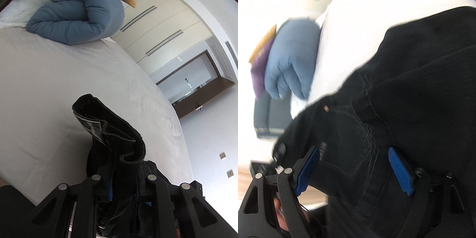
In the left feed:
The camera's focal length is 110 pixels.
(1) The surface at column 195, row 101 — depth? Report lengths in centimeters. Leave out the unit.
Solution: 275.1
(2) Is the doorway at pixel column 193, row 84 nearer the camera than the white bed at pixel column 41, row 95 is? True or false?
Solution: False.
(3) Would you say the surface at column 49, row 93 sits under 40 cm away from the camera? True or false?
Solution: True.
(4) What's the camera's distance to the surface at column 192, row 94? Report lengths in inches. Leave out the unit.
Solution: 120.9
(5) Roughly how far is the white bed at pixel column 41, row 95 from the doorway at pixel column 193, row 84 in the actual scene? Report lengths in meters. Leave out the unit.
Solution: 4.642
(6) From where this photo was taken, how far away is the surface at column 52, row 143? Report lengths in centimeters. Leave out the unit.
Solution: 16.8
